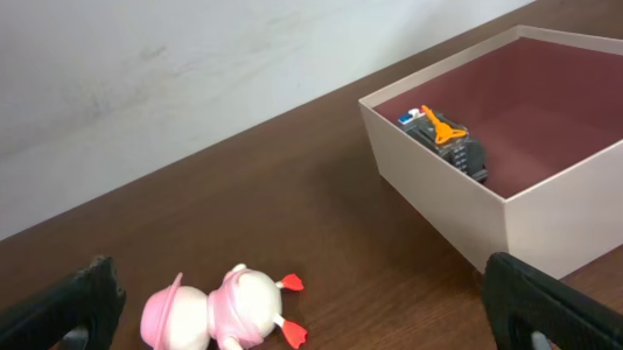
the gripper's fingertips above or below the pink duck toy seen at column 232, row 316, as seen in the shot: above
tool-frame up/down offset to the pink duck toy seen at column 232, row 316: down by 0.158 meters
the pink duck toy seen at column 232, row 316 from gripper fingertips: 0.203 meters
